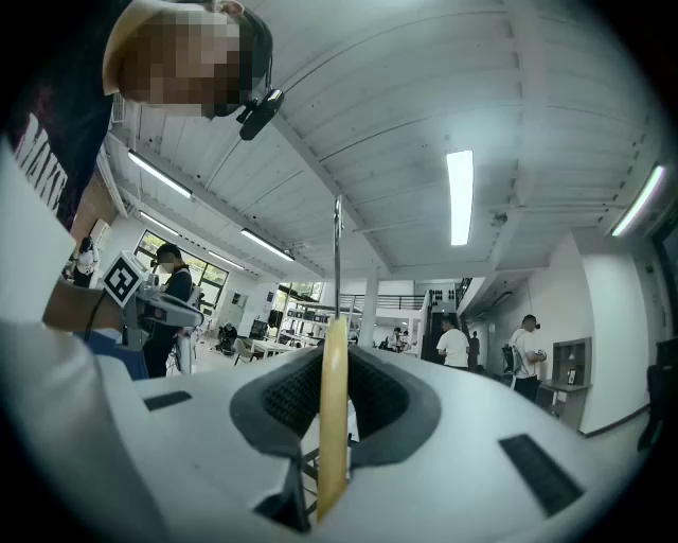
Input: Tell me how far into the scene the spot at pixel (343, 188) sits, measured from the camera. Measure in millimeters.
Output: 1771 mm
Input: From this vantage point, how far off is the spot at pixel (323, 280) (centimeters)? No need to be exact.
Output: 448 cm
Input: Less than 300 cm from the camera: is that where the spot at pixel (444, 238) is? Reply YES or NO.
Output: YES
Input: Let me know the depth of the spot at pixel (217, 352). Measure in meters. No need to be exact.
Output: 3.27 m
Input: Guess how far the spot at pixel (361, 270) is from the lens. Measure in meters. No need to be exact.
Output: 3.80 m
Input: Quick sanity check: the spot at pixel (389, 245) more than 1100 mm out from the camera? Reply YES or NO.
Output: YES
